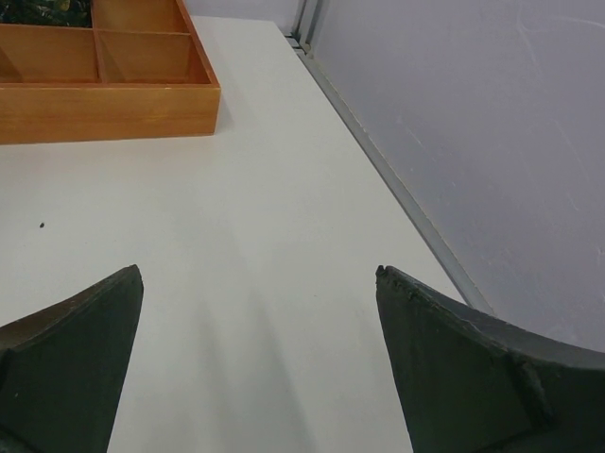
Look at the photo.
Question: distance camera the wooden tray at pixel (43,94)
Answer: about 26.9 centimeters

Question: distance camera the spot at pixel (431,59)
Answer: about 40.3 centimeters

Question: distance camera the spot at pixel (492,133)
Answer: about 35.7 centimeters

Question: distance camera the spot at pixel (164,209)
Answer: about 28.8 centimeters

